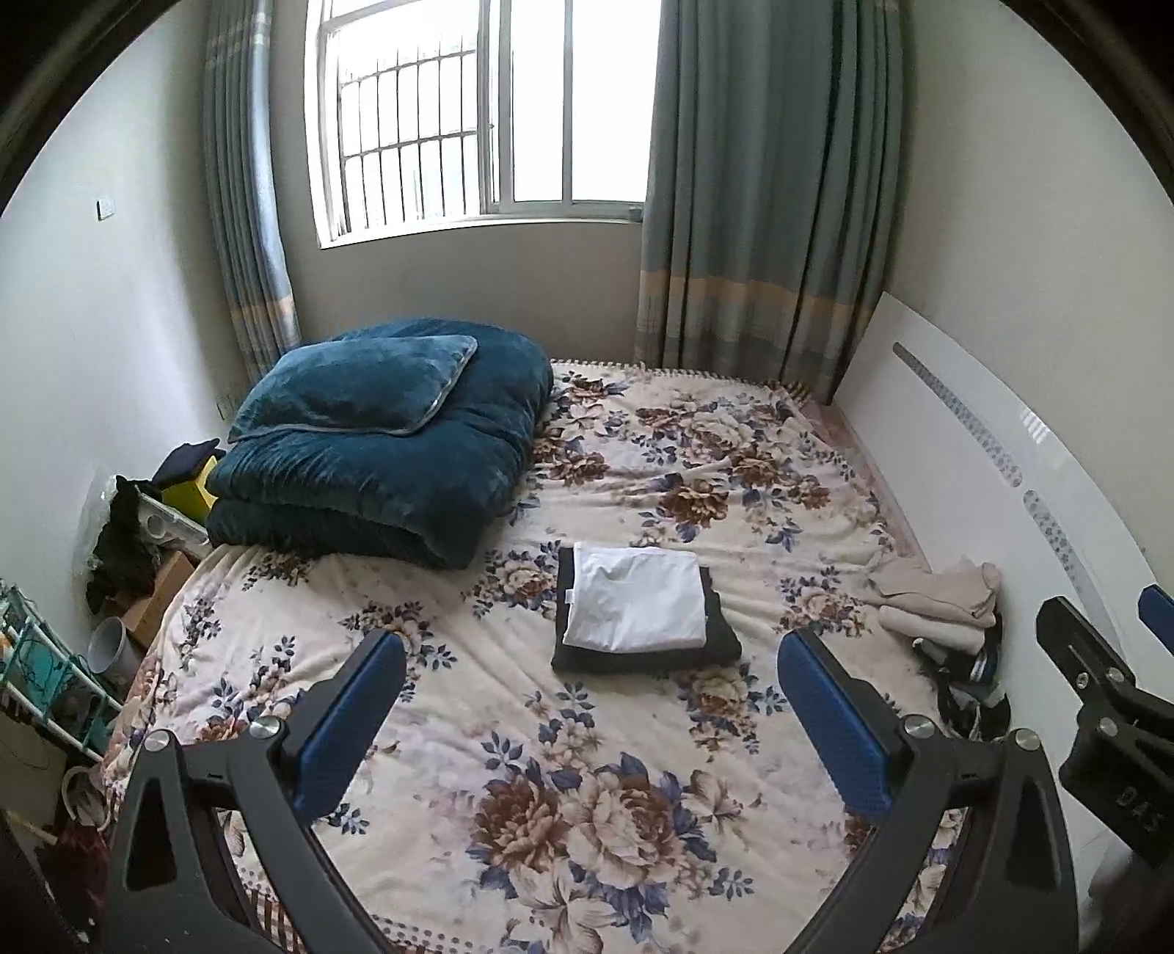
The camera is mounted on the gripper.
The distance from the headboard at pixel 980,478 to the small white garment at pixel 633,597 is 34.1 in.
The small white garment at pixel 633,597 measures 9.1 in across.
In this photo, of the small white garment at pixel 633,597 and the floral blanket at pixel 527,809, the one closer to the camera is the floral blanket.
